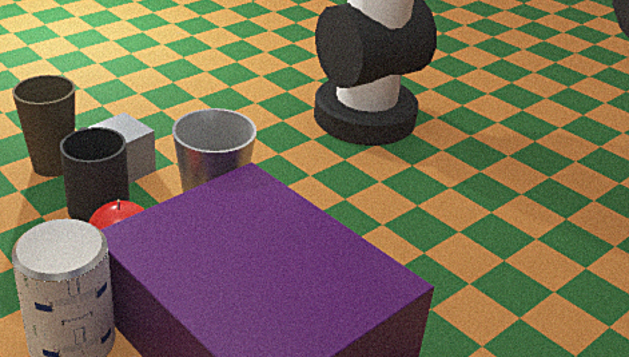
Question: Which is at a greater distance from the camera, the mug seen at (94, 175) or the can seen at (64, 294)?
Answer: The mug.

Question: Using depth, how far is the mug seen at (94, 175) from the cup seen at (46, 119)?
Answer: Approx. 10.2 centimetres.

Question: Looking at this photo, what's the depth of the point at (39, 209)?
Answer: Approx. 78.6 centimetres.

